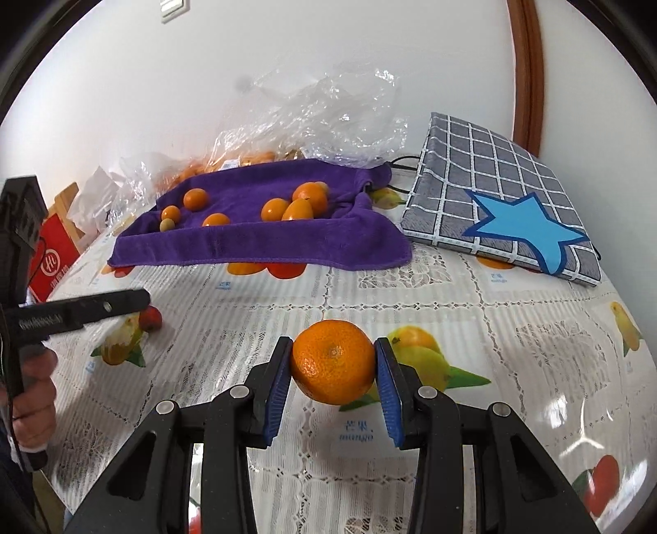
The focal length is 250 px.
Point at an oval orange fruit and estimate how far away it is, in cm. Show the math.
Position in the image: (331, 362)
Endpoints: (291, 356), (374, 367)
Apparent size = √((374 − 291)² + (367 − 356)²) = 84 px
Real size ≈ 3.6 cm
Distance from the camera = focal length × real size ÷ apparent size = 250 × 3.6 ÷ 84 = 10.7 cm
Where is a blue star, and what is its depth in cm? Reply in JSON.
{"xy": [523, 219], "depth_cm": 21.9}
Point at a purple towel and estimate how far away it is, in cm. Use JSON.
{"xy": [352, 238], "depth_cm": 20.7}
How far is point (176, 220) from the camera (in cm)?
31.6
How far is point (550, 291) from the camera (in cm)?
17.0
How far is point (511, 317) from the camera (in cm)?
15.9
